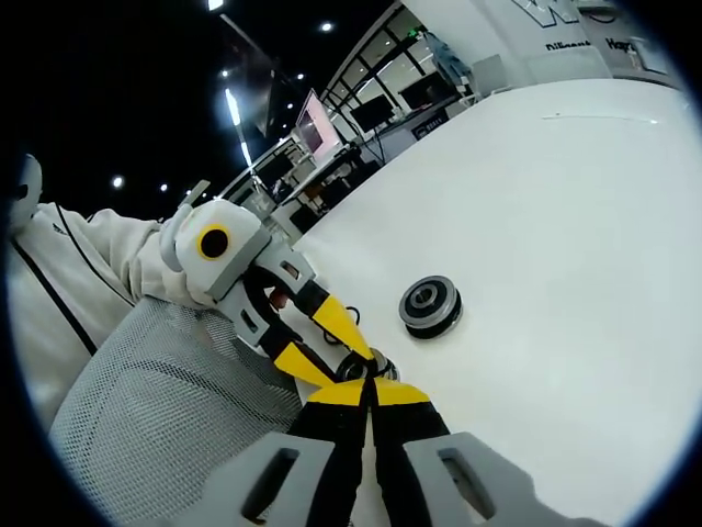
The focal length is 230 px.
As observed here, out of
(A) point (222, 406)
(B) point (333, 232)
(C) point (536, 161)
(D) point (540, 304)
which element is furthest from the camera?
(B) point (333, 232)

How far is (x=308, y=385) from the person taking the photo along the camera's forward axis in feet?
0.600

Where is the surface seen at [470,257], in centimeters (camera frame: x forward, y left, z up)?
(17.6, -8.8, 1.1)

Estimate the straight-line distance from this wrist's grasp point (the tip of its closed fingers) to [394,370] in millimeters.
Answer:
22

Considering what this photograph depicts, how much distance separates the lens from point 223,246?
0.141 metres

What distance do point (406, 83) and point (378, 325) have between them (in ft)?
13.757

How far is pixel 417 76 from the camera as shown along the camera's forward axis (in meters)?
2.631

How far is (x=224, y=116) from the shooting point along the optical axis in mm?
2675

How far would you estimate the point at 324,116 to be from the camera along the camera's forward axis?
0.638 metres

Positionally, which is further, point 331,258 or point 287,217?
point 287,217

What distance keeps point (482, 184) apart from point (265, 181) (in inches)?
152.36

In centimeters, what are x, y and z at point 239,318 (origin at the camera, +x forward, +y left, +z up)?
(15.8, 9.3, -3.7)

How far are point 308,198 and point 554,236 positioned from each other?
13.209 feet

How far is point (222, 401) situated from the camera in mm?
158

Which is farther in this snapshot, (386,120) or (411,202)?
(386,120)

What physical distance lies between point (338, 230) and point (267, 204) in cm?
489.0

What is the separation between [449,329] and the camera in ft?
0.460

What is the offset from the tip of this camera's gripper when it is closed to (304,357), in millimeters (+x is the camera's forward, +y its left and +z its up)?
(14, 41, 6)

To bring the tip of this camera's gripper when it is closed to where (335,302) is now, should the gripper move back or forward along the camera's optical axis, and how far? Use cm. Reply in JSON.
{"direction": "forward", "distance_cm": 2.7}

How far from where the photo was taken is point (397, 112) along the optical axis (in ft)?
6.529

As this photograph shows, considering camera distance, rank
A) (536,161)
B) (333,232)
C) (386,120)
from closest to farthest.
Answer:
1. (536,161)
2. (333,232)
3. (386,120)

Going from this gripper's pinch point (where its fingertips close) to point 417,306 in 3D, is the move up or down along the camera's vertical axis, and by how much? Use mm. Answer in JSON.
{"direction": "up", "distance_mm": 38}

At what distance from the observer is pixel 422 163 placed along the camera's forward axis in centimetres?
45.2

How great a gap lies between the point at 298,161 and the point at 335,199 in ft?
3.653

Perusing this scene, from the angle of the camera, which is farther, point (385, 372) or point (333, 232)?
point (333, 232)

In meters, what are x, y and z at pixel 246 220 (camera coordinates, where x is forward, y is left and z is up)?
(0.152, 0.084, 0.037)
